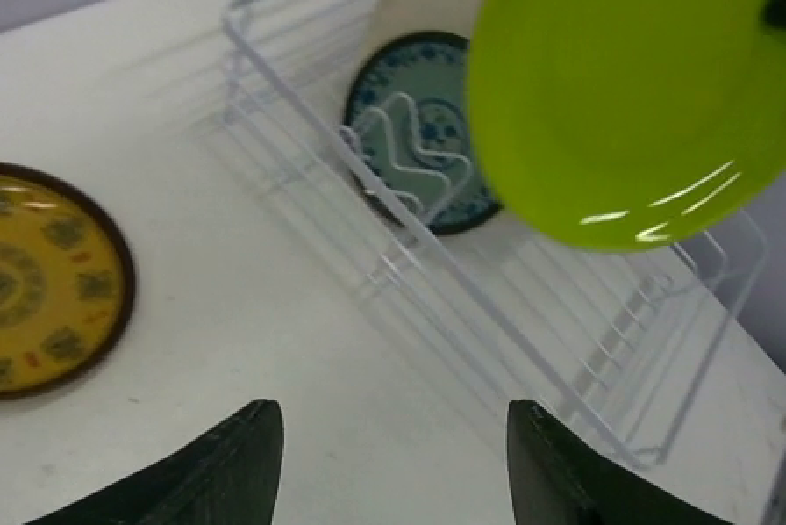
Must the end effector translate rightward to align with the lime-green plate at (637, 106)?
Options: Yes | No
Yes
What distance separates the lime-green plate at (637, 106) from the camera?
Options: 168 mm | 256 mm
256 mm
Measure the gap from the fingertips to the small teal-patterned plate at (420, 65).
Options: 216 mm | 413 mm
413 mm
